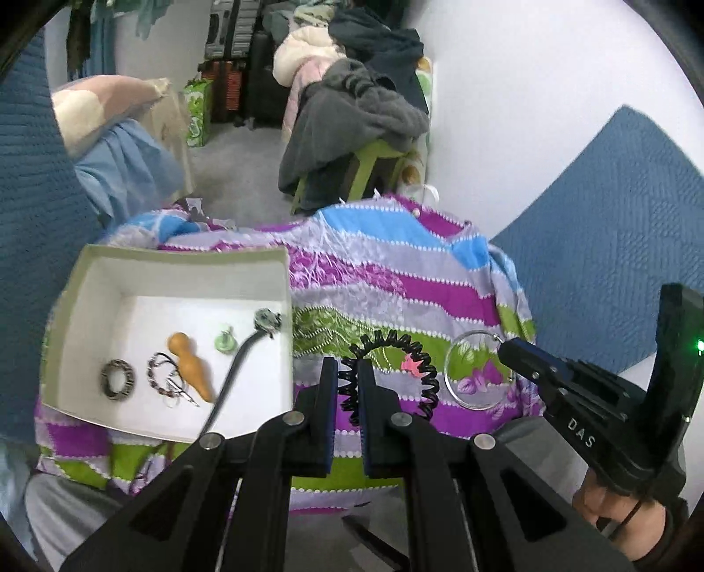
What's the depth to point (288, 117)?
I'd estimate 0.974 meters.
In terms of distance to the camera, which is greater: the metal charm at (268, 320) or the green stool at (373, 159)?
The green stool is more distant.
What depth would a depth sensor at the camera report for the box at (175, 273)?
0.252 meters or so.
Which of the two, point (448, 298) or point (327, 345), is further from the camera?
Looks like point (448, 298).
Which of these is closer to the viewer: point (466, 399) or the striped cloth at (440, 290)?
Point (466, 399), it seems.
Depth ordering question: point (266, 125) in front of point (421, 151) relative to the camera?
No
